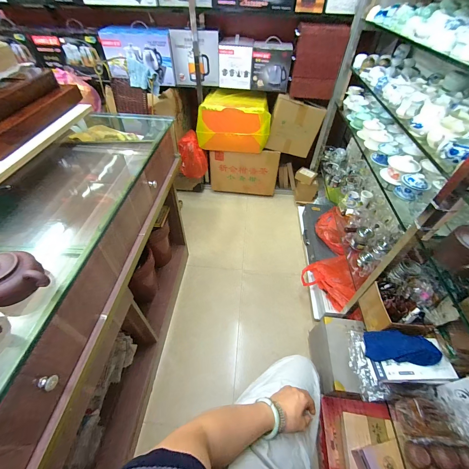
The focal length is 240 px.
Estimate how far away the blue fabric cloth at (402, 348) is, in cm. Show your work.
Edges: (364, 345), (441, 351)
Real size ≈ 24.2 cm
Size in pixels = sqrt((441 - 364)^2 + (351 - 345)^2) = 77 px
Distance from the camera = focal length * real size / size in pixels = 240 * 24.2 / 77 = 75.4 cm
